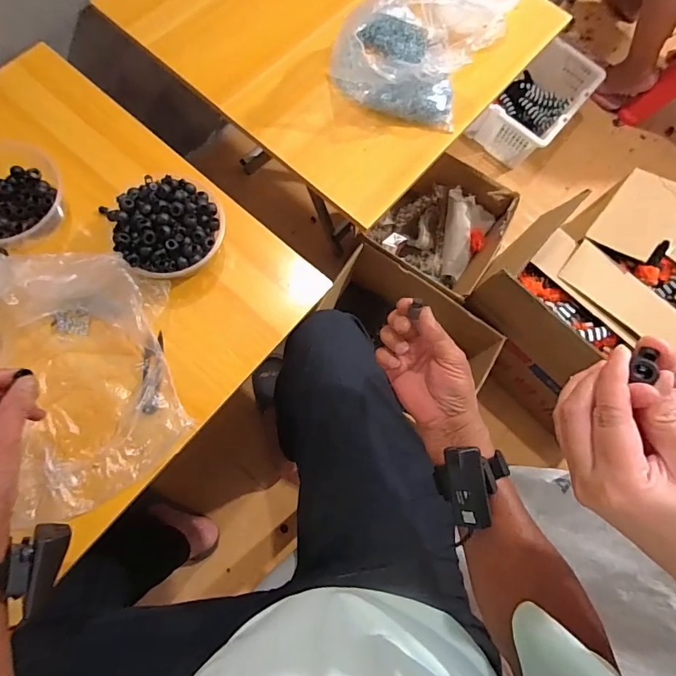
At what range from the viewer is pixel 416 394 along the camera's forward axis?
0.452m

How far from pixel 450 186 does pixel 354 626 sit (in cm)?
92.6

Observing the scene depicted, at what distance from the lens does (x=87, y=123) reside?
2.062 ft

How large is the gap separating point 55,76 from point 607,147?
4.919ft

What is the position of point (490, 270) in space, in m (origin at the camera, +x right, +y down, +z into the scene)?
(0.307, -0.138, 0.874)

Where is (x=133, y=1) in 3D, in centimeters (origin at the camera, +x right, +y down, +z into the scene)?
(-34.6, -56.6, 69.1)

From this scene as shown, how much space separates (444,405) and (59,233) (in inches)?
21.89

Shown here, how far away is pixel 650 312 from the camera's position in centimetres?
93.7

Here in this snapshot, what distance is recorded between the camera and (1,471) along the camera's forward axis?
1.141 ft

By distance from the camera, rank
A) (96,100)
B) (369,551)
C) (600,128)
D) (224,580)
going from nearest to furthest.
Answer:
(369,551)
(96,100)
(224,580)
(600,128)

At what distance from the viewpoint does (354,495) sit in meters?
0.529

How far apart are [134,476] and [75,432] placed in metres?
0.093

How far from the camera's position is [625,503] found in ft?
0.738

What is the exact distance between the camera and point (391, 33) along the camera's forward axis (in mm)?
693

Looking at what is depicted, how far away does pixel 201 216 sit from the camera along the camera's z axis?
1.774ft

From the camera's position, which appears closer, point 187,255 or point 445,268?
point 187,255

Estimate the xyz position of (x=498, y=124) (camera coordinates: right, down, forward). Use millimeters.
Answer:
(452, -606, 1206)

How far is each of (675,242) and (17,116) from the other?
1349 millimetres

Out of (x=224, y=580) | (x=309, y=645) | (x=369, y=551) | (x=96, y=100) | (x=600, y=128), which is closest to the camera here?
(x=309, y=645)

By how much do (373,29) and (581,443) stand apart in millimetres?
724

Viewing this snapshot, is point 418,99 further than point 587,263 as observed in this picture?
No

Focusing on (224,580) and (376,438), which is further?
(224,580)

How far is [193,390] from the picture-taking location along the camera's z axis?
0.539m
